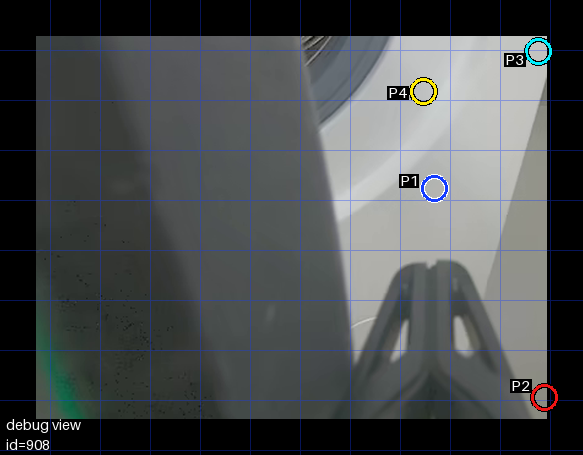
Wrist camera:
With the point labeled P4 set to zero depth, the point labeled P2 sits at 210 mm.
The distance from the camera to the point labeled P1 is 511 mm.
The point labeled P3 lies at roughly 432 mm from the camera.
